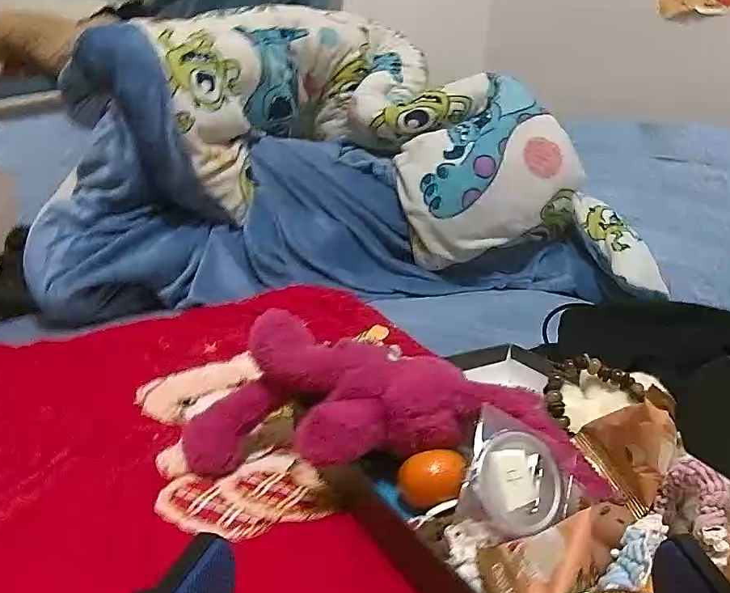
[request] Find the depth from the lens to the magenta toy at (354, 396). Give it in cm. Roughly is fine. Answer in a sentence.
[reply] In camera coordinates, the magenta toy at (354, 396) has a depth of 28 centimeters.
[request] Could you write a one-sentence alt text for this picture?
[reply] A magenta plush toy lies across a red cloth and a box of assorted small items, with a rumpled blue and cartoon-print blanket behind.
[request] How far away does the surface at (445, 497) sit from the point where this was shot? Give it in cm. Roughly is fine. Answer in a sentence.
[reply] The surface at (445, 497) lies at roughly 25 centimeters from the camera.
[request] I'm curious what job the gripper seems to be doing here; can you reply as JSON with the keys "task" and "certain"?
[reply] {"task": "possibly picking up or sorting items in and around the box", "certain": false}
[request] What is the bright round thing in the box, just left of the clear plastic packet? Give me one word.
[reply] Orange
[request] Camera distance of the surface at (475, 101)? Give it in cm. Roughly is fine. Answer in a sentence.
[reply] From where the picture was taken, the surface at (475, 101) is about 94 centimeters away.
